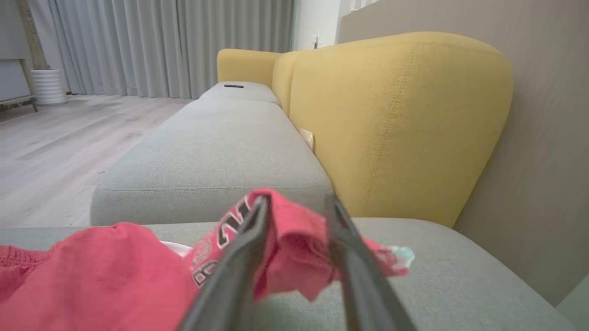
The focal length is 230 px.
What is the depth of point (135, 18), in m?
2.804
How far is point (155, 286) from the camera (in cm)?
17.7
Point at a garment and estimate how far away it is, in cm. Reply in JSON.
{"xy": [109, 282], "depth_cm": 17.3}
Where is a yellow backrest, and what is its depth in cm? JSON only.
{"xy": [401, 95], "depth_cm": 42.0}
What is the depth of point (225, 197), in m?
0.501
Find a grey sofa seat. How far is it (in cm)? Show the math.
Position in the image: (228, 148)
Edges: (114, 165), (313, 155)
Size in pixels = √((313 - 114)² + (165 - 155)²) = 199 px
True size ≈ 51.2 cm
Distance from the camera = focal length · true size / size in pixels = 230 · 51.2 / 199 = 59.2 cm
